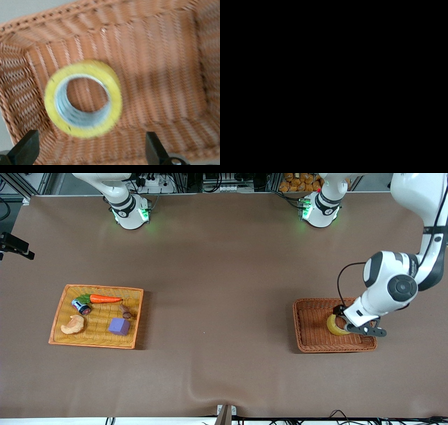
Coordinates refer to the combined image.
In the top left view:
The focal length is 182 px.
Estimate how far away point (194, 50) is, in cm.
27.4
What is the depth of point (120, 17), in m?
0.26
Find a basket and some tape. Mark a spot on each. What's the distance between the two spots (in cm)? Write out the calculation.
Basket: at (0, 76), depth ≈ 26.7 cm
Tape: at (86, 131), depth ≈ 26.8 cm
Offset across the image ≈ 15.1 cm
Depth offset = 26.8 − 26.7 = 0.1 cm
Distance = √(offset across the image² + depth offset²) = √(15.1² + 0.1²) = 15.1 cm
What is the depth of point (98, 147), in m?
0.30
